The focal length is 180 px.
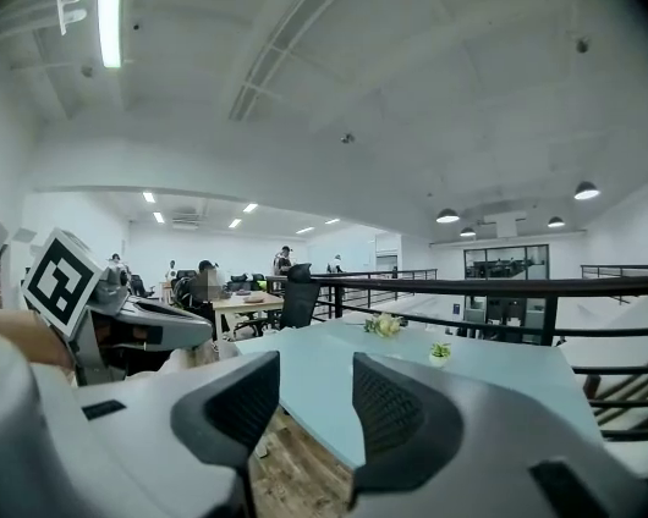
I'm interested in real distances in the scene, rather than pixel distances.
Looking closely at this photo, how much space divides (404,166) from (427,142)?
840 millimetres

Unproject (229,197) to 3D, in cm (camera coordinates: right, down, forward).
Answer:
(-137.1, -91.1, 243.7)

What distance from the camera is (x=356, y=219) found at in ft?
12.899

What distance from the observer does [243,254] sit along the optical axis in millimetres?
6023

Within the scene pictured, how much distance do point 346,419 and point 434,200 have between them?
239.28 inches

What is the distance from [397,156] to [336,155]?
1287mm

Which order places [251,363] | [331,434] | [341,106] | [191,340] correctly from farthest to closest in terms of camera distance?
[341,106], [331,434], [191,340], [251,363]

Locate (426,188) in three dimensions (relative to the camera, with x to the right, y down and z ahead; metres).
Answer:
(2.726, -1.882, 4.459)

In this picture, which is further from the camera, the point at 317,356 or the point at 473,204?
the point at 473,204

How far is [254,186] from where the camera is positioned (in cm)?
262.4

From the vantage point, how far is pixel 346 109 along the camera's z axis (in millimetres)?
2422

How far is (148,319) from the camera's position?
0.123 metres

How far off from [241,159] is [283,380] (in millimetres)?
2951

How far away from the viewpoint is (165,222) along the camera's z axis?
15.828ft

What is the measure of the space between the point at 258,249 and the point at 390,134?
519.8cm

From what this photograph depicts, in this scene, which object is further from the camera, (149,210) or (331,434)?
(149,210)

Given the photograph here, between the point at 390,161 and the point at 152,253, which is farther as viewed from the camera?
the point at 152,253

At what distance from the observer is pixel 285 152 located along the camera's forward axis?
2.845 m

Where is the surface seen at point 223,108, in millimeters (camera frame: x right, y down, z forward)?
(-1423, -2201, 2027)

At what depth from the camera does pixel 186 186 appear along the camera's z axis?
201.3cm

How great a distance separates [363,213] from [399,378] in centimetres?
419.1

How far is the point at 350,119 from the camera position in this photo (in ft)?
8.599

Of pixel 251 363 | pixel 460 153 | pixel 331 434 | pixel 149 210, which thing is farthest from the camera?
pixel 149 210
